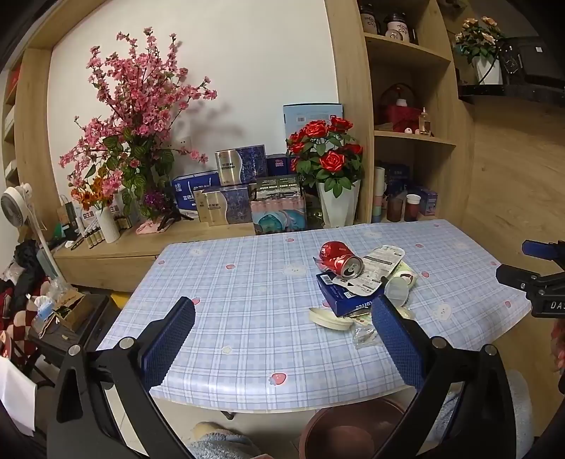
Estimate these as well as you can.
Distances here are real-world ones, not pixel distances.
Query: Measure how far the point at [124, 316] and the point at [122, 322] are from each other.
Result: approx 2.0 cm
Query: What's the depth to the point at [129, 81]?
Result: It's about 58.6 cm away.
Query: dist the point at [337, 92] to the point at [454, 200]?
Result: Roughly 74.4 cm.
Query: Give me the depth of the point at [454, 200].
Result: Depth: 72.3 cm.
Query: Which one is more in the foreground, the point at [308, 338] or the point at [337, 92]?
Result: The point at [308, 338], I think.
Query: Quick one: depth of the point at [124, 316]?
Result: Roughly 43.8 cm from the viewpoint.
